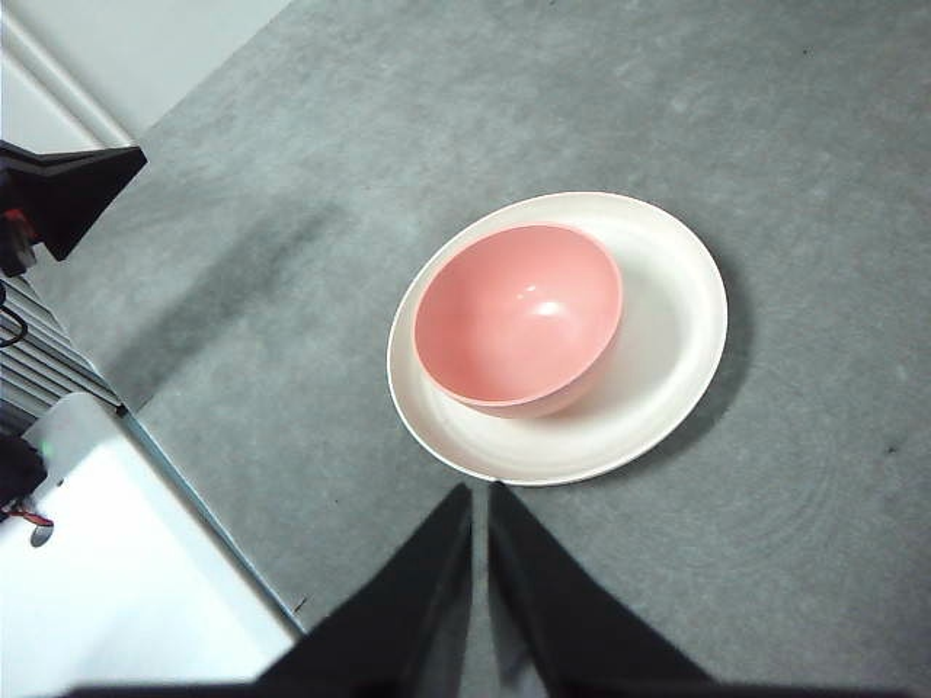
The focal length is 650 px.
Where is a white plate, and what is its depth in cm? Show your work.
Position in the image: (674, 323)
Opposite edges: (388, 381), (724, 297)
Apparent span = √((724 - 388)² + (381 - 297)²) = 346 px
True span ≈ 20.2 cm
Distance = focal length · true span / apparent span = 650 · 20.2 / 346 = 37.9 cm
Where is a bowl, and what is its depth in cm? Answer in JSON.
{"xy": [518, 316], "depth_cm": 40.8}
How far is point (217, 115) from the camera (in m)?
0.69
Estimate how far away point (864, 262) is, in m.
0.36
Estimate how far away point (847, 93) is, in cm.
42.8
